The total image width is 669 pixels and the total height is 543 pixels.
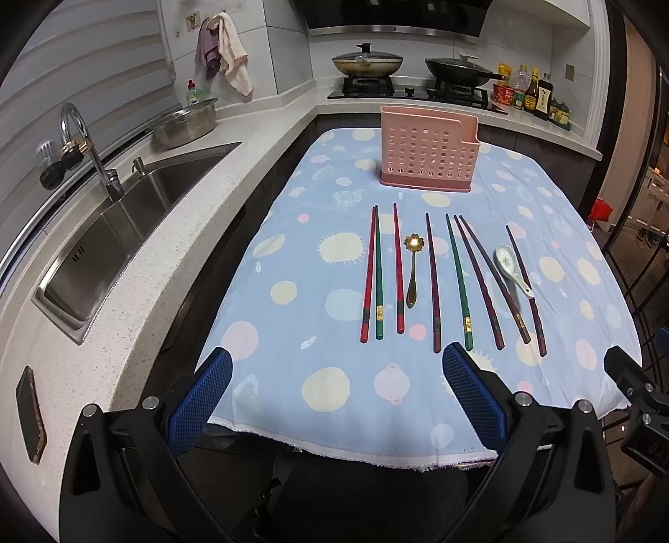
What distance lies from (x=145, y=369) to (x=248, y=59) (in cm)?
100.6

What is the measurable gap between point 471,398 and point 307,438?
0.178 m

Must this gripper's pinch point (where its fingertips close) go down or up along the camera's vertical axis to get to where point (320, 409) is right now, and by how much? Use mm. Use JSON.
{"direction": "down", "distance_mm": 95}

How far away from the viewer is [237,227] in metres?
0.406

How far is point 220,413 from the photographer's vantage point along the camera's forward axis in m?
0.216

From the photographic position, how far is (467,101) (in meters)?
0.818

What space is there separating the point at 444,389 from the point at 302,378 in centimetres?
14.1

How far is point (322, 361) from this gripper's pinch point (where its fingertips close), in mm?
133

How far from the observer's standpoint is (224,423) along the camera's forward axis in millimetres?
211

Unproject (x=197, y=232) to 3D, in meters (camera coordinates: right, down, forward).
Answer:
(-0.189, -0.052, 0.315)

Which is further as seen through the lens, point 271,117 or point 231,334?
point 271,117

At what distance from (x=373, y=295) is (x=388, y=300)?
19mm

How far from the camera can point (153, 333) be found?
9.12 inches

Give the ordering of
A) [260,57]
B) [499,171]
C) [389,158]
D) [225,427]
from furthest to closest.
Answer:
[260,57] → [499,171] → [389,158] → [225,427]

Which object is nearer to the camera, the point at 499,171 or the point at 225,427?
the point at 225,427

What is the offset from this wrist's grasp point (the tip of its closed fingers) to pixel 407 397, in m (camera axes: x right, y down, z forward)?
(0.068, 0.085, 0.085)

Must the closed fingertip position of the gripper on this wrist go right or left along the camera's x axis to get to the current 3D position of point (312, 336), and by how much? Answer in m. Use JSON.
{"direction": "left", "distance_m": 0.024}

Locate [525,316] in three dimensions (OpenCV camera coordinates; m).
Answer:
(0.239, 0.058, 0.255)

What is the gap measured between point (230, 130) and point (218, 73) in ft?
1.099

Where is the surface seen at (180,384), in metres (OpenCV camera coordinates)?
(-0.056, 0.041, 0.075)

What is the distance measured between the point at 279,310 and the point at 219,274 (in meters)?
0.130

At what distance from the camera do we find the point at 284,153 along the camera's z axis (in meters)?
0.589

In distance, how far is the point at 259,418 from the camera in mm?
213

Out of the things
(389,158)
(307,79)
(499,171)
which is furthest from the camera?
(307,79)

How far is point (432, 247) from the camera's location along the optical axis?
1.136 feet

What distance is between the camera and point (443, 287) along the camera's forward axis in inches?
11.75

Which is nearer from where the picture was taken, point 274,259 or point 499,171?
point 274,259
